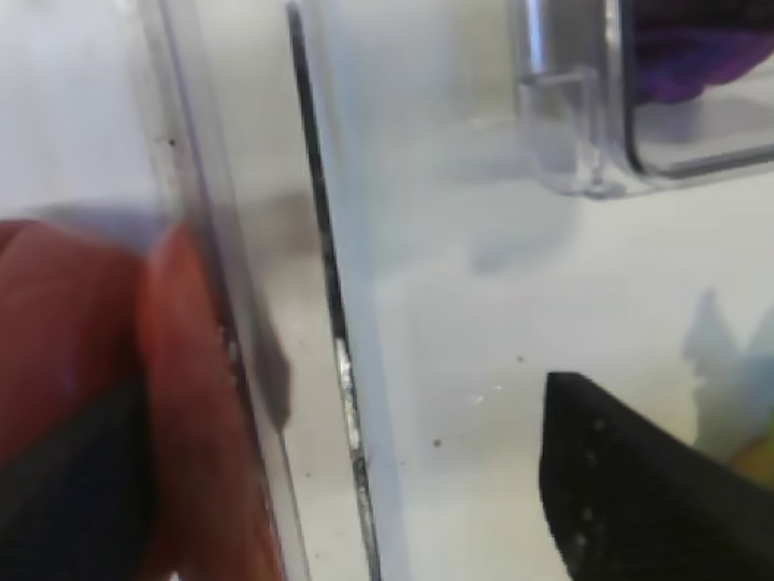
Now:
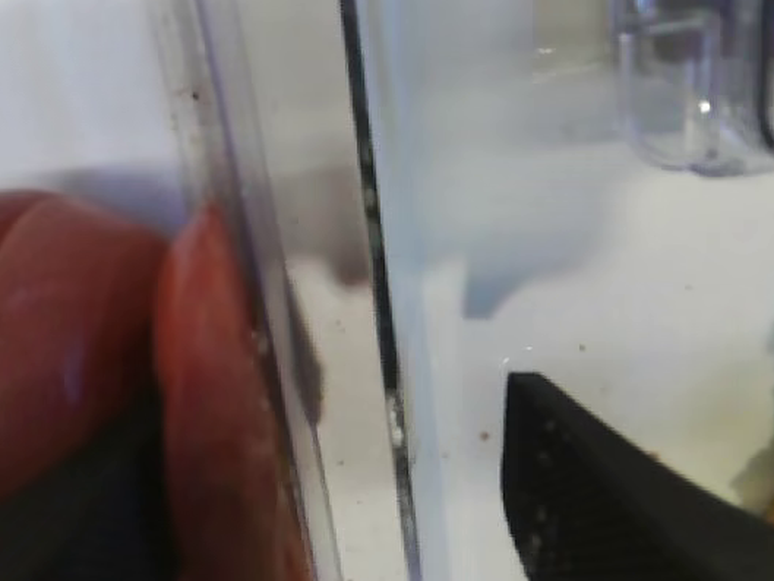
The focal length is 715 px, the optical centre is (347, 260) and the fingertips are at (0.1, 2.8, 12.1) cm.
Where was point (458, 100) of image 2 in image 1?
[401, 141]
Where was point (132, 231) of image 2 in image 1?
[112, 251]
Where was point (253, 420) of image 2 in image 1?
[226, 401]
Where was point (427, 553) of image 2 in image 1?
[386, 554]
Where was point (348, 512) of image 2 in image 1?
[315, 520]
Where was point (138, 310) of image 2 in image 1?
[121, 317]
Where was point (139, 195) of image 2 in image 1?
[119, 225]
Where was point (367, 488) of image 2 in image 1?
[331, 494]
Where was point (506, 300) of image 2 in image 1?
[450, 313]
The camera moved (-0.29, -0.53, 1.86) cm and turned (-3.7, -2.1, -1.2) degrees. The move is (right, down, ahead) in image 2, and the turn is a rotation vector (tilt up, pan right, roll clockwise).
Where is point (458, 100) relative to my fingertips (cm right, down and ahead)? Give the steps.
Match in image 1: (401, 141)
Lens distortion: small
Corrected for the turn = (401, 141) rotated by (3.7, 2.1, 1.2) degrees = (431, 94)
Shift in x = 431 - 458 = -27 px
Pixels from centre = 431 - 347 = 84 px
Depth = (focal length * move right - pixels from centre * move ahead) / shift = (715 * (-0.29) - 84 * 1.86) / (-27) = (-207.35 - 156.24) / (-27) = -363.59 / (-27) = 13.5 cm
Right of the camera = (x - centre x) * depth / focal length = (458 - 347) * 13.5 / 715 = 2.1 cm
Down from the camera = (y - centre y) * depth / focal length = (100 - 260) * 13.5 / 715 = -3.0 cm
Offset = (right, down, depth) - fingertips = (2.1, -3.0, 13.5) - (0.1, 2.8, 12.1) = (2.0, -5.8, 1.4) cm
Is that point where the fingertips would close? no
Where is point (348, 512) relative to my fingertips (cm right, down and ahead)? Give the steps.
Match in image 1: (315, 520)
Lens distortion: small
Corrected for the turn = (315, 520) rotated by (3.7, 2.1, 1.2) degrees = (337, 468)
Shift in y = 468 - 512 = -44 px
Pixels from centre = 468 - 260 = 208 px
Depth = (focal length * move down - pixels from centre * move ahead) / shift = (715 * (-0.53) - 208 * 1.86) / (-44) = (-378.95 - 386.88) / (-44) = -765.83 / (-44) = 17.4 cm
Right of the camera = (x - centre x) * depth / focal length = (348 - 347) * 17.4 / 715 = 0.0 cm
Down from the camera = (y - centre y) * depth / focal length = (512 - 260) * 17.4 / 715 = 6.1 cm
Offset = (right, down, depth) - fingertips = (0.0, 6.1, 17.4) - (0.1, 2.8, 12.1) = (-0.1, 3.3, 5.3) cm
Is that point where the fingertips would close? no
